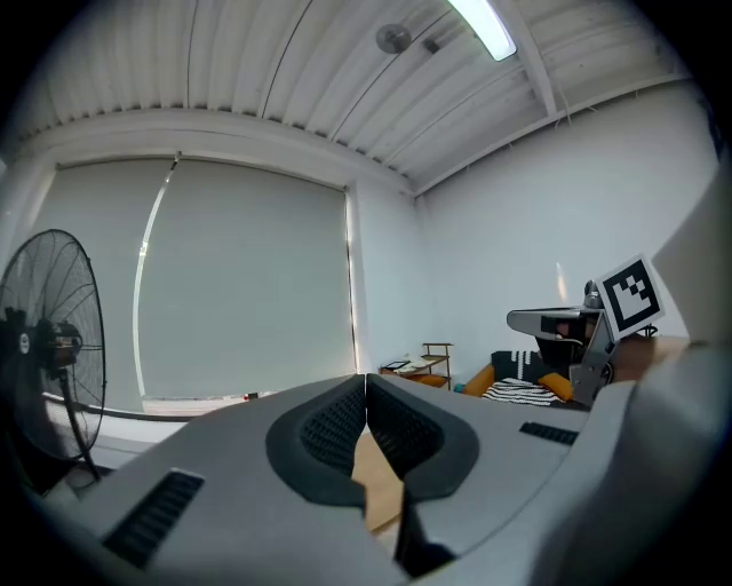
How far does the camera sit from point 348,287? (Unit: m) Number only. 1.79
Estimate the true distance between point 386,275 and point 464,156. (Unit: m) Number only. 1.83
I'm trying to figure out if point 386,275 or point 446,252 is closer to the camera. Which? point 386,275
